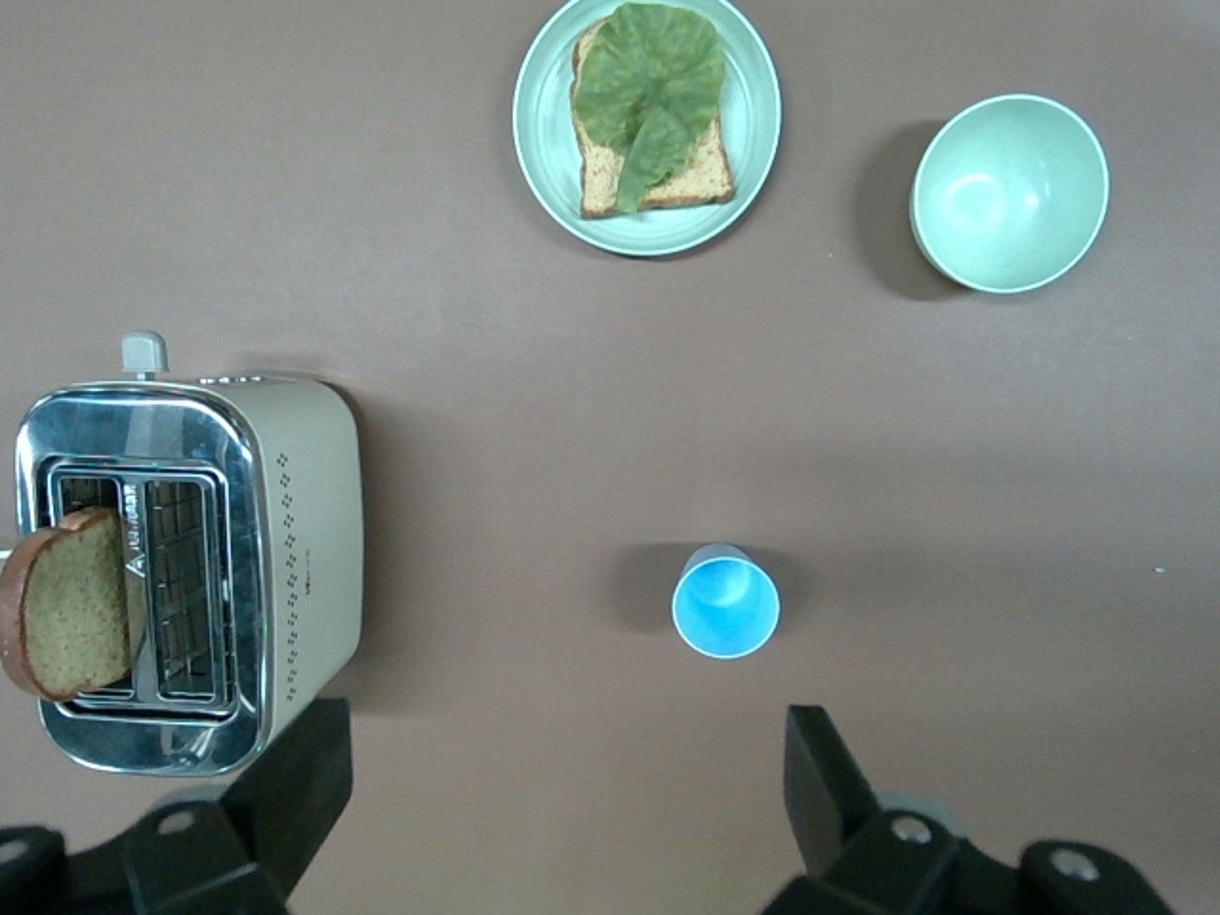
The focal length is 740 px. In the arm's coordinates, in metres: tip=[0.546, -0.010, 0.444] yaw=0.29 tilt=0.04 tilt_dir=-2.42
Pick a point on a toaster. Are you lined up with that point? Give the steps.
Toaster: pixel (225, 475)
Where the gripper would land: (623, 484)
Gap right in the picture ≈ -0.235 m
Gap up in the picture ≈ 0.031 m
Picture right, in the arm's axes = (cos(yaw), sin(yaw)) = (cos(0.29), sin(0.29)) = (0.958, 0.286)
Picture up, in the arm's axes = (-sin(yaw), cos(yaw)) = (-0.286, 0.958)
Move = gap right × picture right + gap up × picture up = -0.235 × (0.958, 0.286) + 0.031 × (-0.286, 0.958) = (-0.234, -0.038) m
Goal = tip + move = (0.546, -0.010) + (-0.234, -0.038) = (0.312, -0.048) m
Length of the move = √((-0.234)² + (-0.038)²) = 0.237 m
Lined up (within 0.02 m)? 0.237 ≥ 0.02, so no
